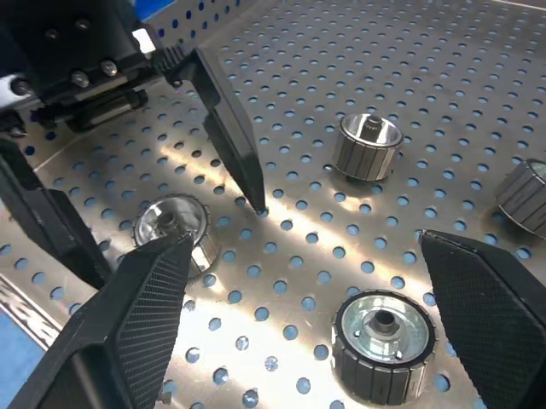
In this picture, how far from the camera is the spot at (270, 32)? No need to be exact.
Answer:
31 centimetres
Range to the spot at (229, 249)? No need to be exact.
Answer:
18 centimetres
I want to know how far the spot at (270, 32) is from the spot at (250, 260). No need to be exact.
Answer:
23 centimetres
